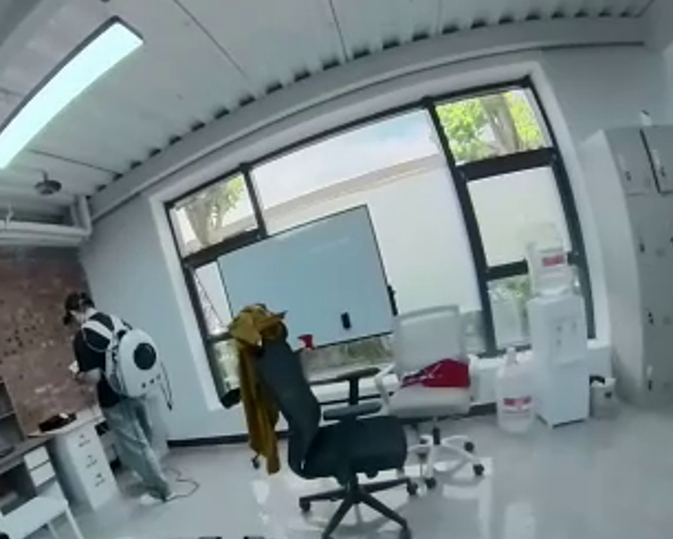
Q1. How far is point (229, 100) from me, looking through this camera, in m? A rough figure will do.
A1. 2.6 m.

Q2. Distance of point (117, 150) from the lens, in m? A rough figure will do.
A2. 2.6 m.

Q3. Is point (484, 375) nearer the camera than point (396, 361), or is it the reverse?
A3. Point (396, 361).

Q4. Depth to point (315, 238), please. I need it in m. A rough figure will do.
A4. 2.4 m.

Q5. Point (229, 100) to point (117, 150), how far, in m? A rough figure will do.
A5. 1.0 m.

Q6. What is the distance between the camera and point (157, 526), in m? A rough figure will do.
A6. 1.4 m.

